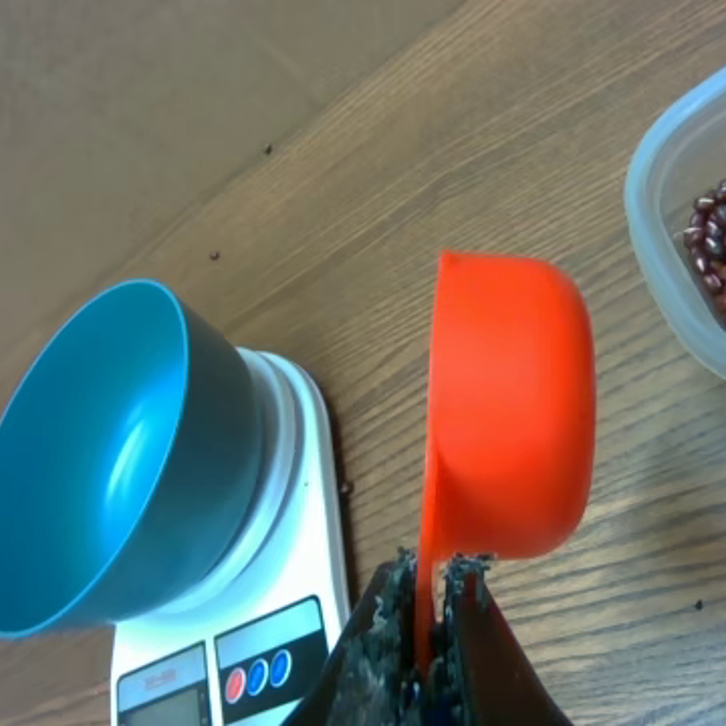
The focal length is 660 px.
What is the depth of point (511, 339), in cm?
9.6
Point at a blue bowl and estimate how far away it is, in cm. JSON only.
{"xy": [115, 482], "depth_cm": 37.0}
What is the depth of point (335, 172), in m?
0.458
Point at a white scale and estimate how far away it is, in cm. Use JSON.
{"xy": [218, 656], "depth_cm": 30.4}
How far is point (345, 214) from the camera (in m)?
0.430
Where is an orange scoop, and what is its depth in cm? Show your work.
Location: (511, 386)
Edge pixels: (426, 461), (589, 471)
Size in pixels = √((589 - 426)² + (471 - 461)²) = 163 px
Physical size ≈ 2.5 cm
Distance = focal length × physical size / size in pixels = 660 × 2.5 / 163 = 10.1 cm
